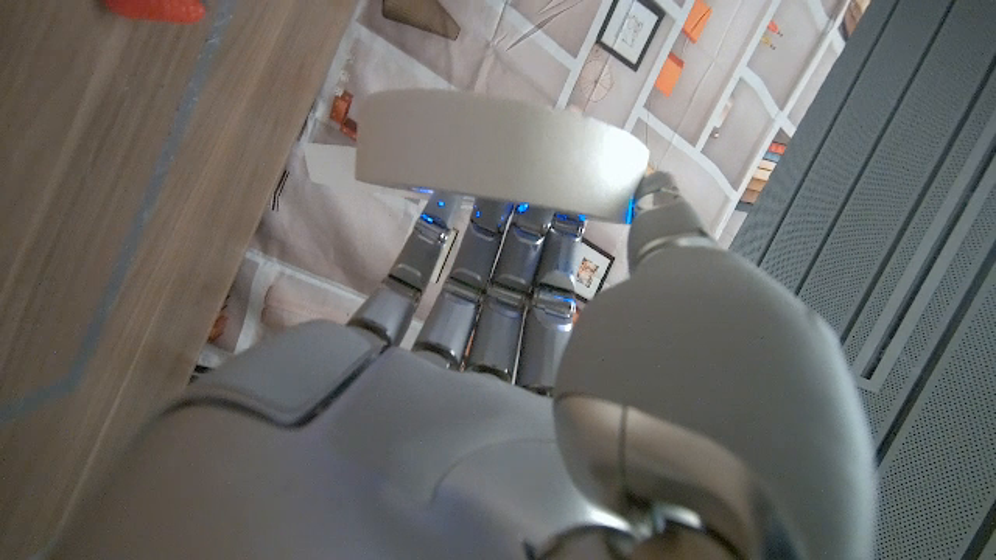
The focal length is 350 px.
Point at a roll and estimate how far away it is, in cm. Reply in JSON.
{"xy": [498, 148], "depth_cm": 9.2}
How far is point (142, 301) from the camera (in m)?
0.356
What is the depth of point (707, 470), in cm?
4.4
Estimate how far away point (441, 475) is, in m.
0.055
